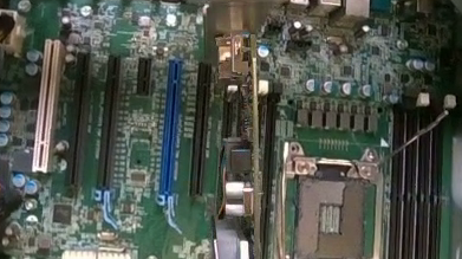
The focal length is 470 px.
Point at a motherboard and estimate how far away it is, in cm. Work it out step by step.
Location: (114, 134)
Endpoints: (13, 185), (448, 185)
Size in pixels = 448 - 13 = 435 px
True size ≈ 30.2 cm
Distance = focal length × true size / size in pixels = 470 × 30.2 / 435 = 32.6 cm
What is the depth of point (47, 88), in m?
0.302
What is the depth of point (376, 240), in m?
0.326
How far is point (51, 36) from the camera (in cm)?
31.7
